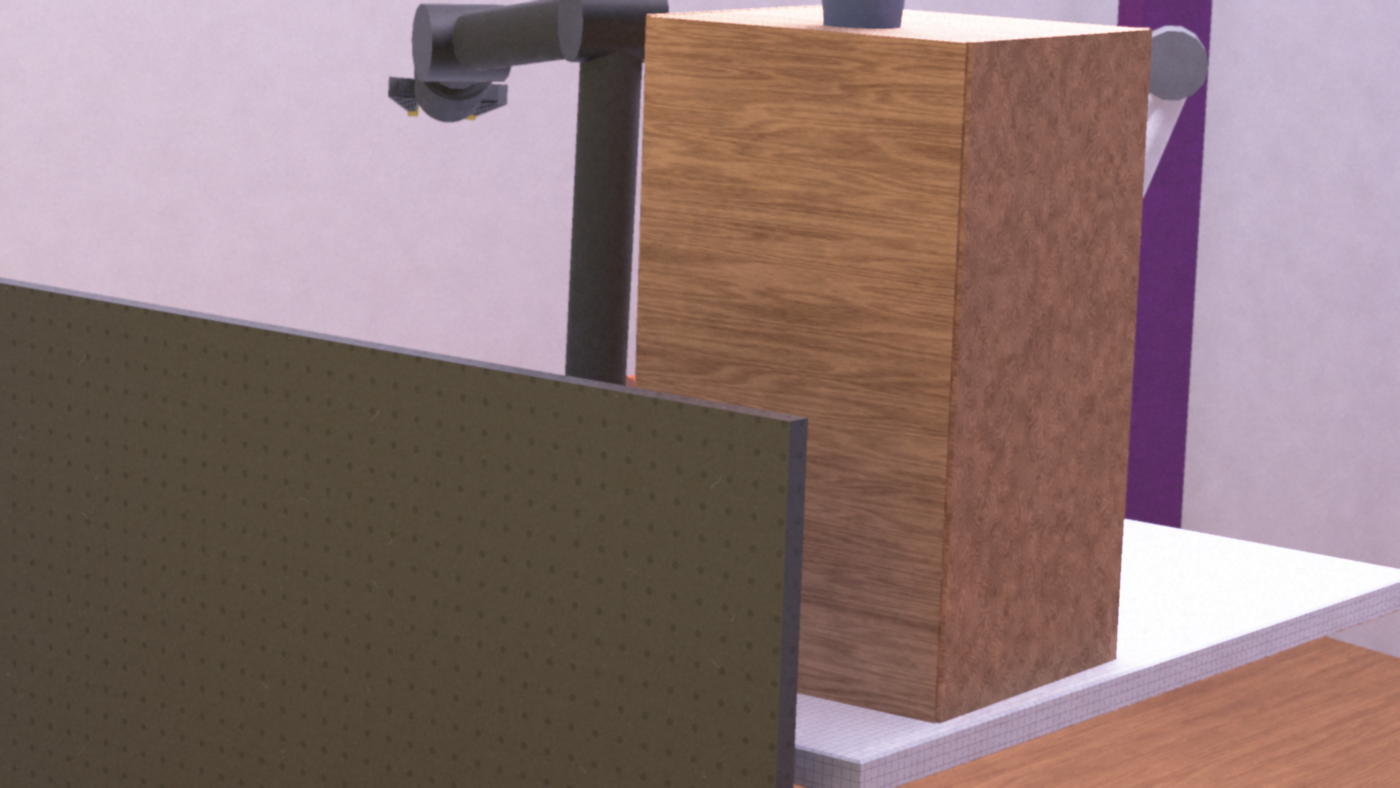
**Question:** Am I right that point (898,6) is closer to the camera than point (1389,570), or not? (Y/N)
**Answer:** Y

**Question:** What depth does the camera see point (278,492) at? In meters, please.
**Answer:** 2.59

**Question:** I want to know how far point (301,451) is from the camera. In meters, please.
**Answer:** 2.57

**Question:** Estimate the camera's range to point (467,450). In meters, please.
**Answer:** 2.46

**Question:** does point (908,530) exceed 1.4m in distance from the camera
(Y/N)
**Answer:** Y

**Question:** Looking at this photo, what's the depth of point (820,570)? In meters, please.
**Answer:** 2.56

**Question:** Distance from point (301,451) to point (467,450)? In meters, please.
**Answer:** 0.17

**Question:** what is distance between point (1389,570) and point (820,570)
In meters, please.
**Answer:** 0.74

